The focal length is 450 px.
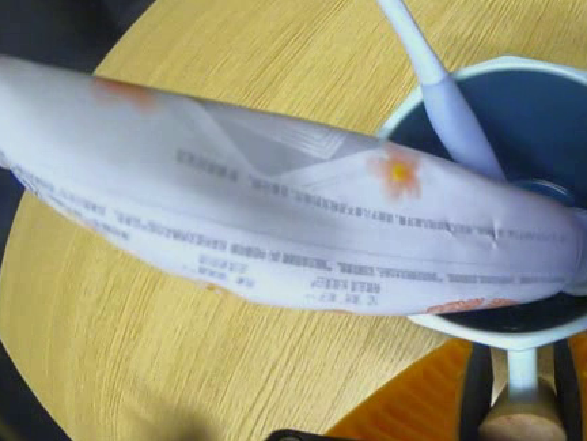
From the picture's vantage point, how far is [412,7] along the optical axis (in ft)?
0.898

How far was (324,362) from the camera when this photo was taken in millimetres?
226

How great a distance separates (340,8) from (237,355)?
28.7 centimetres

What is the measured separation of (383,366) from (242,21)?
33.0 centimetres

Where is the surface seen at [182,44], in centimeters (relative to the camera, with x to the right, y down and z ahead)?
(-12.6, -17.8, 39.5)

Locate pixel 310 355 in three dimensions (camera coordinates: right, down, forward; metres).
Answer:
(0.002, 0.082, 0.231)

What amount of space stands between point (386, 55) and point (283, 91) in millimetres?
79

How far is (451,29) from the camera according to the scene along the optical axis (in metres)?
0.250

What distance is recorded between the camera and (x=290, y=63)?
0.307 metres

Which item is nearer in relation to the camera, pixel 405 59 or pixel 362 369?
pixel 362 369

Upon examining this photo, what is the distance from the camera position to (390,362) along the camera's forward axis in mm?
208

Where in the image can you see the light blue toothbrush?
(454, 117)

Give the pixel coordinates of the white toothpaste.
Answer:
(252, 199)

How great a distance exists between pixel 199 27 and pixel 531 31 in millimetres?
314

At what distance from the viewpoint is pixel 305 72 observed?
0.296 meters

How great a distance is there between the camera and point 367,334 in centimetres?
21.8

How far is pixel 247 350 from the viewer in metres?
0.252
